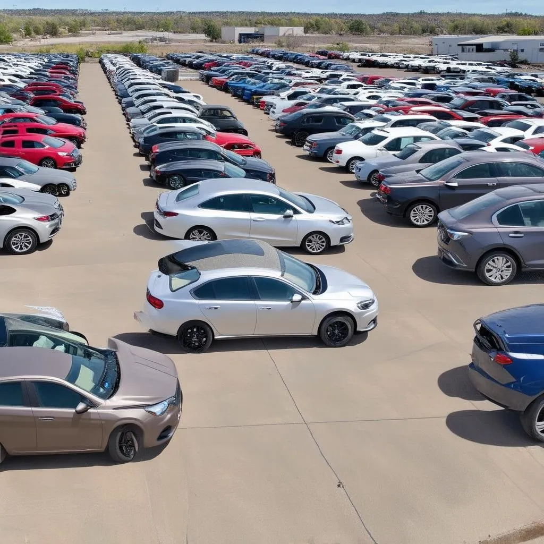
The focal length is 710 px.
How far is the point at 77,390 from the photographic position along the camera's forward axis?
709 cm

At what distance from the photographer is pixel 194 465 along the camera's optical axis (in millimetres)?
7305

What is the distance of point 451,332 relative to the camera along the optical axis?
1076 centimetres

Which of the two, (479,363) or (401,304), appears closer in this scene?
(479,363)

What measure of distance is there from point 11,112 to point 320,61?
148 ft

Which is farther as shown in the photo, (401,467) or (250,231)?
(250,231)

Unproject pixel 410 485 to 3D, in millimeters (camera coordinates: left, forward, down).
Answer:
(-1362, 7004, 2091)

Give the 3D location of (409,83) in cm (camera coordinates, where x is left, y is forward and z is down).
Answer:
(-884, 4600, -1212)

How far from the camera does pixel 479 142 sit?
20906 mm

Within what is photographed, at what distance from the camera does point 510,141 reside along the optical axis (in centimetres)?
2234

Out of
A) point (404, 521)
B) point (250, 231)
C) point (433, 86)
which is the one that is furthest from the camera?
point (433, 86)

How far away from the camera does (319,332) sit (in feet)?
32.8

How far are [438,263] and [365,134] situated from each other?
9.76 metres

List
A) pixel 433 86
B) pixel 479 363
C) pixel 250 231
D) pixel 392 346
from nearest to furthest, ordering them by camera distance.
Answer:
pixel 479 363 < pixel 392 346 < pixel 250 231 < pixel 433 86

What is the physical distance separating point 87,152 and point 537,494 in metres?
21.7

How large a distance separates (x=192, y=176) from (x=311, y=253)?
5.58m

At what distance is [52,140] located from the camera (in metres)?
21.7

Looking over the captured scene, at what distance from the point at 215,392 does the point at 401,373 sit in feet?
8.11

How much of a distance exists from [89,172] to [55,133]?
13.5ft

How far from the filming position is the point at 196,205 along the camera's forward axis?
557 inches

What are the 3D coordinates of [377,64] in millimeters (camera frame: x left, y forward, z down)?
(-10580, 71688, -20813)

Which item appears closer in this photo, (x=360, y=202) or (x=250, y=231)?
(x=250, y=231)

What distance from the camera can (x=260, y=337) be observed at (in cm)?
1008
